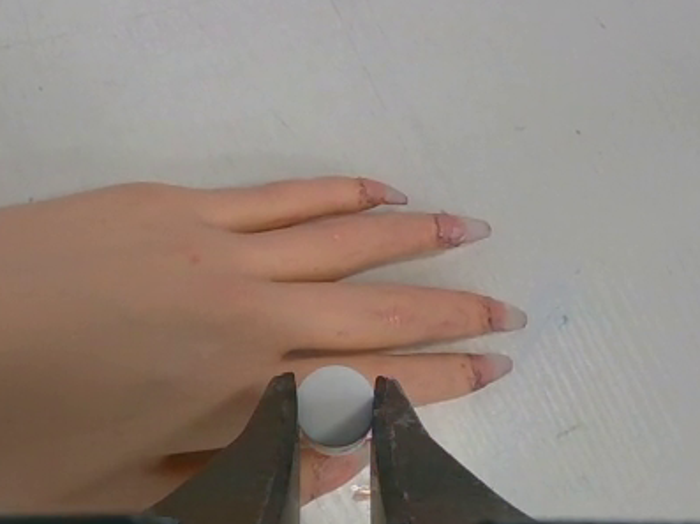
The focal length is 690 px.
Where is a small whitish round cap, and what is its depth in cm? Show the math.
Pixel: (334, 396)
Opposite edges: (335, 366), (335, 454)
Apparent size = 454 - 366 = 88 px
True size ≈ 1.6 cm
Distance = focal length * true size / apparent size = 690 * 1.6 / 88 = 12.5 cm
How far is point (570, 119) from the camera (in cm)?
25.1
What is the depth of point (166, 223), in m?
0.168
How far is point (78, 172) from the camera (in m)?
0.198
